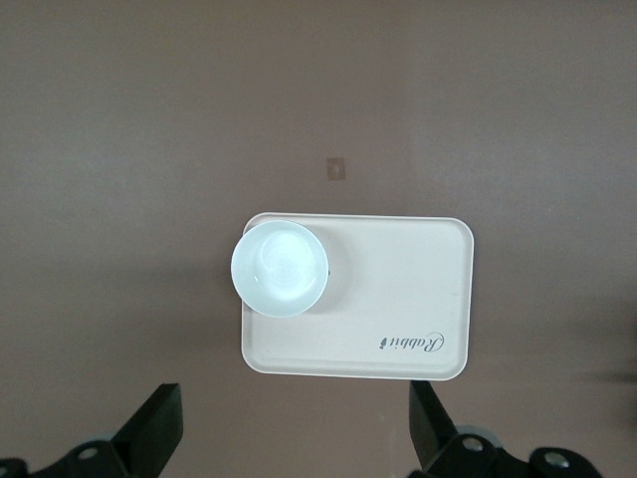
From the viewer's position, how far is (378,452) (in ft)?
1.764

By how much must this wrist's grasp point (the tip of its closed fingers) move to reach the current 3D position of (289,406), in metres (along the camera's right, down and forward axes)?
(-0.035, 0.167, 0.374)

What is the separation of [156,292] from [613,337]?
2.049 ft

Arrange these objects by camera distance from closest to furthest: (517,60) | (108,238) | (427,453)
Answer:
(427,453) < (517,60) < (108,238)

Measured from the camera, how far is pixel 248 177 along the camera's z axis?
519mm

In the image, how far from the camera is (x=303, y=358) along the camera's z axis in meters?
0.532

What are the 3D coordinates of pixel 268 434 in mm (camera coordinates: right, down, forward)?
(-75, 270, 543)

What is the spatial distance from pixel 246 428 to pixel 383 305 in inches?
10.32

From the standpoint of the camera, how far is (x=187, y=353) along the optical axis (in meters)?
0.539

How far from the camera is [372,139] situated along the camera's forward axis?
20.00 inches

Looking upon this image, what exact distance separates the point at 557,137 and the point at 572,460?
511mm

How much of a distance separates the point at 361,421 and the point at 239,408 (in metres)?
0.173

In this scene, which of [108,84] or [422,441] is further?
[108,84]

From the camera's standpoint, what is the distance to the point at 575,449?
525 millimetres

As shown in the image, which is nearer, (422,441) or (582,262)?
(422,441)

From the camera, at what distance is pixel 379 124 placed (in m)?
0.506

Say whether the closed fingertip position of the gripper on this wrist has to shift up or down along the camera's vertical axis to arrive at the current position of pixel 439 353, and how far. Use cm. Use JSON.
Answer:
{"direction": "down", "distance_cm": 8.7}

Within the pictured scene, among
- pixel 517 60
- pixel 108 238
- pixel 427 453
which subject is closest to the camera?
pixel 427 453

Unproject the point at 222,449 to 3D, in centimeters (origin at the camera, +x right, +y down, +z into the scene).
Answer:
(-14.2, 29.4, 54.7)

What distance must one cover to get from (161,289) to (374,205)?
31.5 cm

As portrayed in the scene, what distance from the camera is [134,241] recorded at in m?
0.531

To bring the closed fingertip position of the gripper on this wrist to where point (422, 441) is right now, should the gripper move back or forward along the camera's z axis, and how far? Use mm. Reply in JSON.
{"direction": "back", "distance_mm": 34}

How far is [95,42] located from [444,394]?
67.4 centimetres

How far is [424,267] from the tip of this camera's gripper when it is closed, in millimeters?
382

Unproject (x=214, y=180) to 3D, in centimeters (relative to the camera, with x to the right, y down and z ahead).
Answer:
(-14.5, -8.5, 52.1)

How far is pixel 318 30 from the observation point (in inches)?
19.72

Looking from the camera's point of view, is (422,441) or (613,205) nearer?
(422,441)
